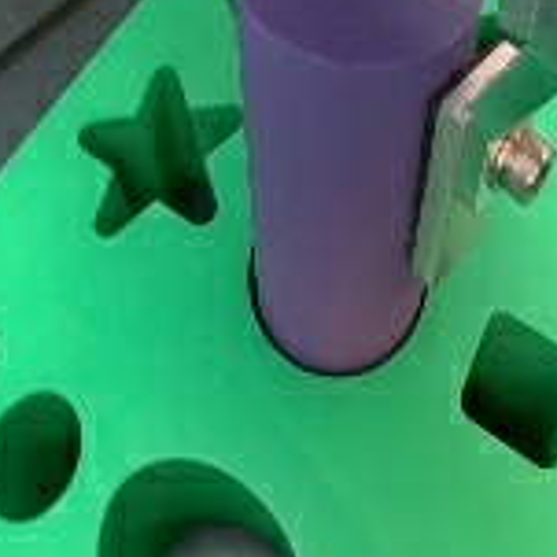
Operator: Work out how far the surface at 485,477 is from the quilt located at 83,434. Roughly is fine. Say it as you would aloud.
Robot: not in view
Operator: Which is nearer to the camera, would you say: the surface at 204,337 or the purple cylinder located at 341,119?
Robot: the purple cylinder located at 341,119
